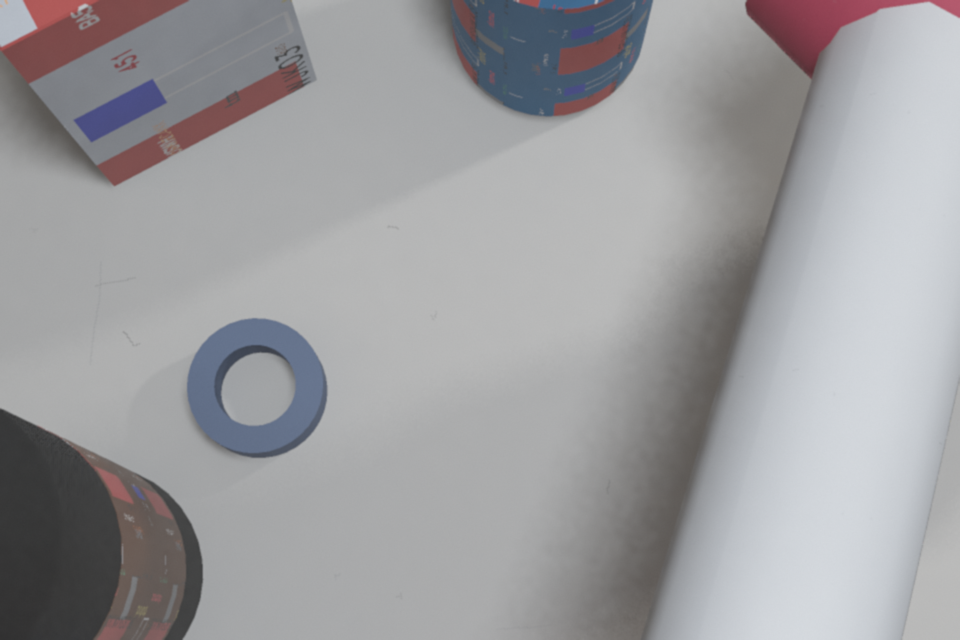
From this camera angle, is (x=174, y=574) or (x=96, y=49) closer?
(x=96, y=49)

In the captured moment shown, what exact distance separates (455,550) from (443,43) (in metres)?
0.210

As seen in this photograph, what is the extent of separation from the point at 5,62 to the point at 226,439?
0.621 ft

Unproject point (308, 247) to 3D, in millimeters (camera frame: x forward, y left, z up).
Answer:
(728, 70, 30)

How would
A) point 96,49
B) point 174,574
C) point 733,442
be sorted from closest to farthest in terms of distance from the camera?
point 733,442, point 96,49, point 174,574

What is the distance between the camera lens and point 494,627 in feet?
2.296

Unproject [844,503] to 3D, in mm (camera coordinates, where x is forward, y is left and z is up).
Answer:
(407, -83, -42)

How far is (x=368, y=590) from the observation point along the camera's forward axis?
2.306 ft

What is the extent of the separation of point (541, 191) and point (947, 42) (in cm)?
27.1

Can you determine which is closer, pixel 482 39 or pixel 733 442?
pixel 733 442

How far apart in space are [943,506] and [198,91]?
0.334 m

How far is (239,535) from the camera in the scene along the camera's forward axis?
0.707 m

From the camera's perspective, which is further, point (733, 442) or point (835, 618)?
point (733, 442)

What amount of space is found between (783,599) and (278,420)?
33.7cm

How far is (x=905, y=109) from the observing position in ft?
1.534

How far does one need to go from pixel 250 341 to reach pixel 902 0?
1.020 ft

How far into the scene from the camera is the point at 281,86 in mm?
726

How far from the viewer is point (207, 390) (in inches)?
27.51

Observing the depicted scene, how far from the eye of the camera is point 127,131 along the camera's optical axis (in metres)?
0.684

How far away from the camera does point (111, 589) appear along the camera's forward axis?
543 millimetres

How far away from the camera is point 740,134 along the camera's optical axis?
735mm

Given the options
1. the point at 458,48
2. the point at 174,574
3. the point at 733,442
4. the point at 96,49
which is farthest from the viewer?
the point at 458,48

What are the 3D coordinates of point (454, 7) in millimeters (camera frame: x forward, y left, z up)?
(681, 10, 119)
